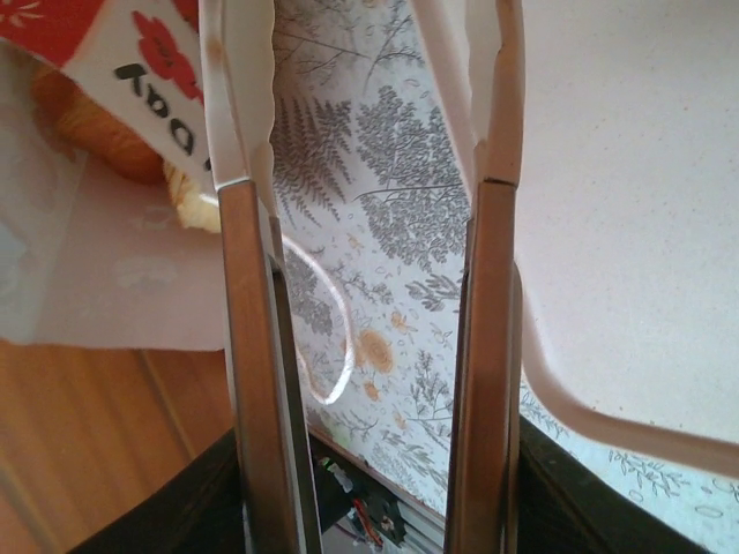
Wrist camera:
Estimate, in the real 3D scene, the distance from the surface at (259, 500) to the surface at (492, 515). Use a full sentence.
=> The direct distance between the surface at (259, 500) and the surface at (492, 515) works out to 36 millimetres.
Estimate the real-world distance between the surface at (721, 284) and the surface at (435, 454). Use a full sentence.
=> The direct distance between the surface at (721, 284) and the surface at (435, 454) works out to 256 millimetres.
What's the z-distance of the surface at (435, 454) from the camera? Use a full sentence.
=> Measured from the camera, the surface at (435, 454) is 358 millimetres away.
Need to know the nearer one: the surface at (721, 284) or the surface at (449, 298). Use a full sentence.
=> Between the surface at (721, 284) and the surface at (449, 298), the lens is nearest to the surface at (721, 284).
